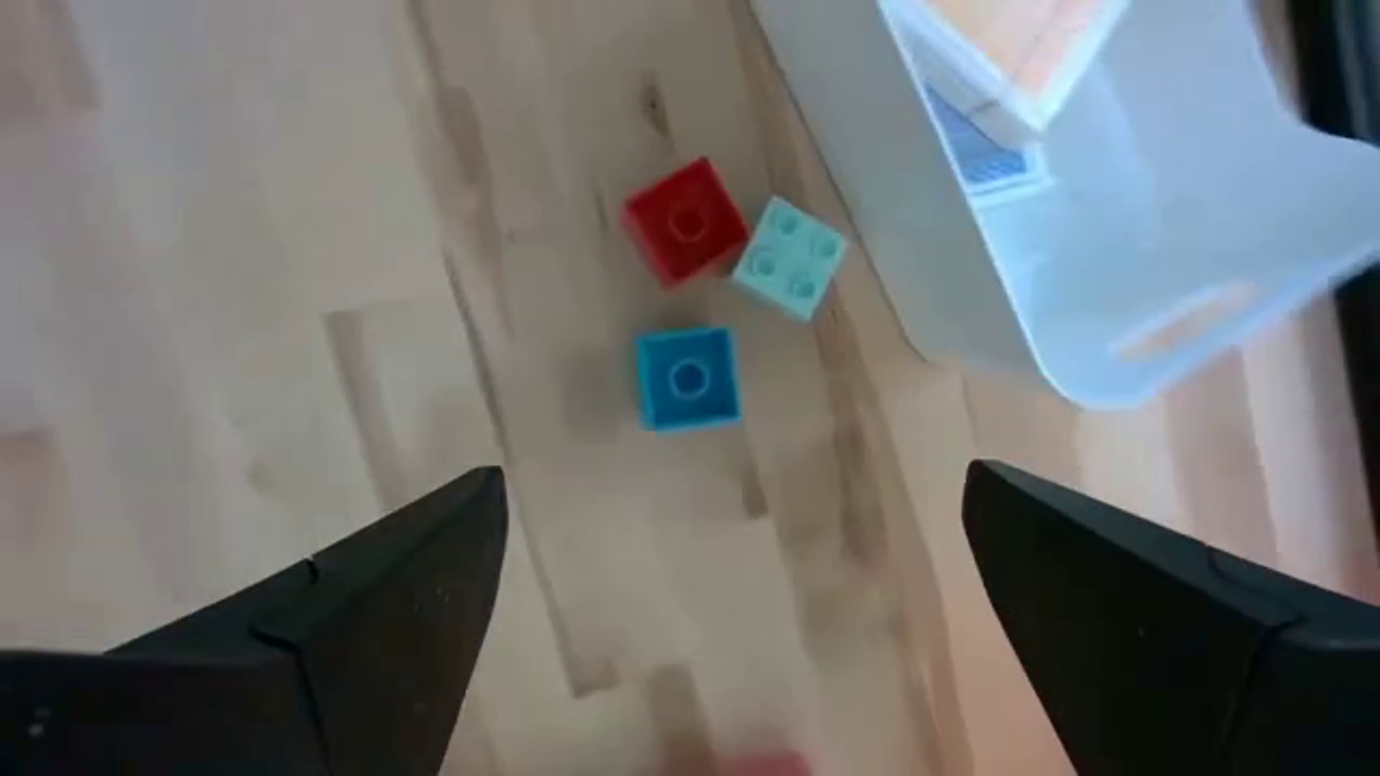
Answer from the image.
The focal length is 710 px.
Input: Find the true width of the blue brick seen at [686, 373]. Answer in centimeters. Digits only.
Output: 3.1
